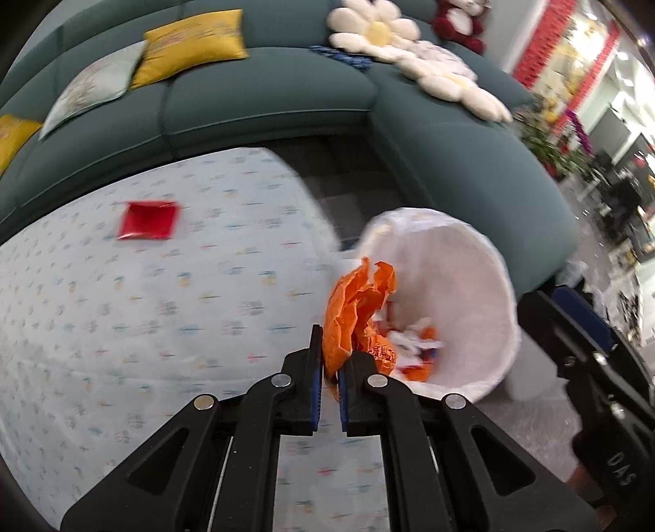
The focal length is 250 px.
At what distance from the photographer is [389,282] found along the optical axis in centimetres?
12.1

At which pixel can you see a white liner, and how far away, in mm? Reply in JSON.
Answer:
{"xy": [471, 262], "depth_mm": 345}

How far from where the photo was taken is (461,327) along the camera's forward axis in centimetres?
37.3

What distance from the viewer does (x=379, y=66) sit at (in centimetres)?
78.6

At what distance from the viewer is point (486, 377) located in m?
0.237

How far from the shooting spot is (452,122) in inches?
23.95

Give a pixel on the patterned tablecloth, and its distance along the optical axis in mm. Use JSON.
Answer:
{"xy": [123, 319], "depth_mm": 210}

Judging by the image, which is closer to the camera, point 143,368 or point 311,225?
point 143,368

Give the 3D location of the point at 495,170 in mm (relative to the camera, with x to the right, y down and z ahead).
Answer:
(454, -261, 541)

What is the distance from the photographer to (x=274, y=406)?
67 mm

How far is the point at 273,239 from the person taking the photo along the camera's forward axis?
0.954 feet

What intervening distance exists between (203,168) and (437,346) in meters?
0.485

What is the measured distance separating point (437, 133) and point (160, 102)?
81.6 centimetres

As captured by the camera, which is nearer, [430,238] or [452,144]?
[430,238]

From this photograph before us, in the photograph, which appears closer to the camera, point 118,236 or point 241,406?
point 241,406

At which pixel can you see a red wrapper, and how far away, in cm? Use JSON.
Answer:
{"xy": [148, 220], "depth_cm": 25.8}

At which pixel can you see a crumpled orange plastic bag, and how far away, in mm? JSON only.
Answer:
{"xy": [354, 305], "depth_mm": 108}

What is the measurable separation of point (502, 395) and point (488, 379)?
14.08 inches

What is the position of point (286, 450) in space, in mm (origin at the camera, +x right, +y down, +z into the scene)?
(-39, 175, 189)

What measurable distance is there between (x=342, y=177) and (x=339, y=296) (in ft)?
3.144

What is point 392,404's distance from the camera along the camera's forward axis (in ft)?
0.211
